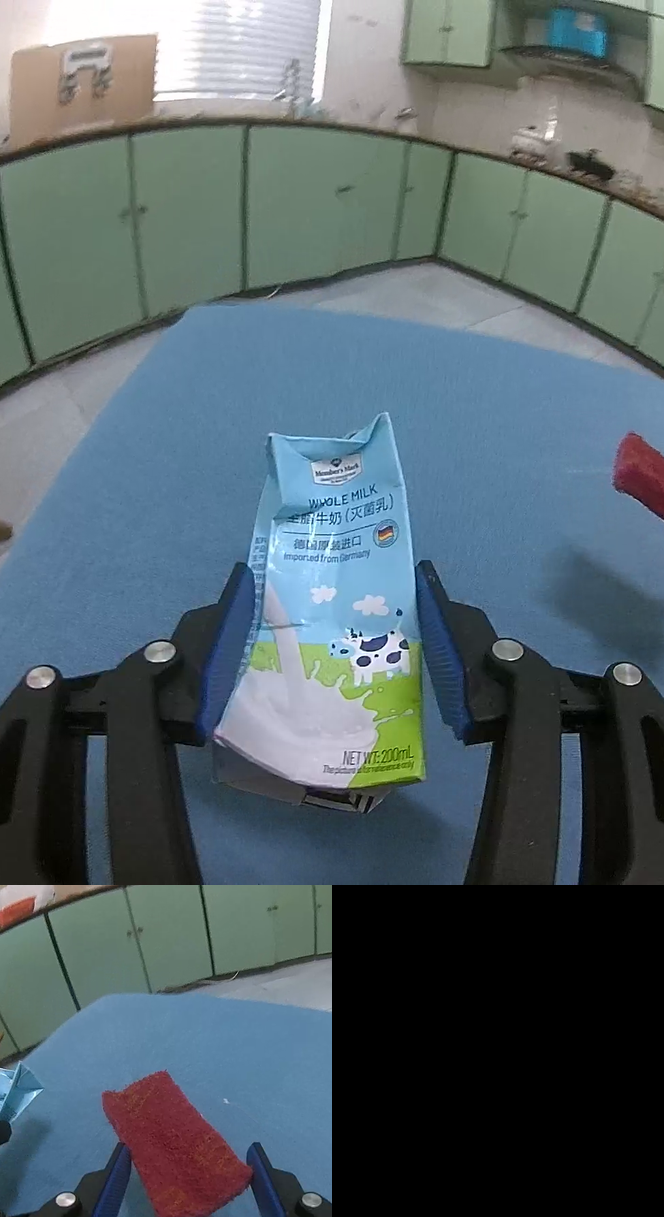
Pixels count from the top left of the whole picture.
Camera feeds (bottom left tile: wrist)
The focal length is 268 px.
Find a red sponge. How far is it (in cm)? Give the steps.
Location: (176, 1147)
Edges: (134, 1165), (213, 1127)
Apparent span = √((213 - 134)² + (1165 - 1127)²) = 88 px
True span ≈ 4.2 cm
Depth = focal length · true span / apparent span = 268 · 4.2 / 88 = 12.8 cm
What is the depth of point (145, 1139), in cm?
12.6
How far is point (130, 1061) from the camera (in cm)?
29.1
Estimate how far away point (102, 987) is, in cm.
138.3
